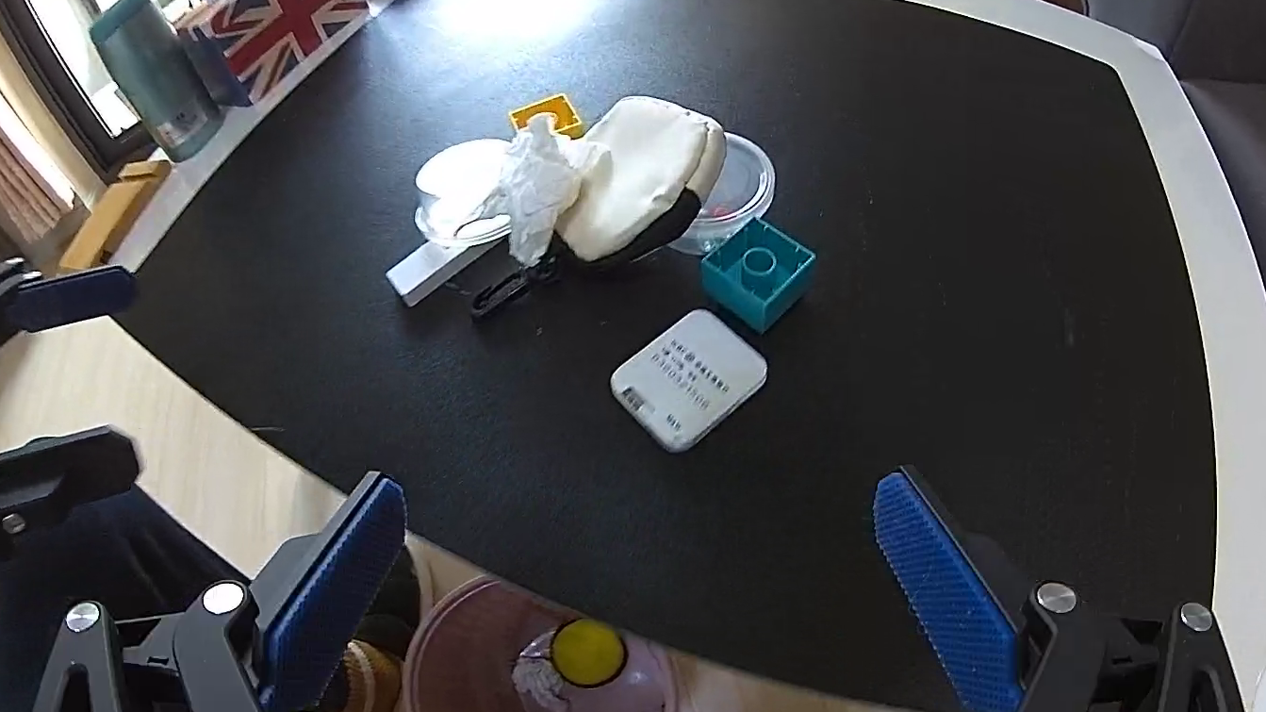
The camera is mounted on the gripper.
The white card less wide than 10 centimetres? True or false?
True

Which one is farther, camera-wise: the teal flask or the white card?
teal flask

What's the distance to the yellow disc from the camera position (cm)? Number only.
52.0

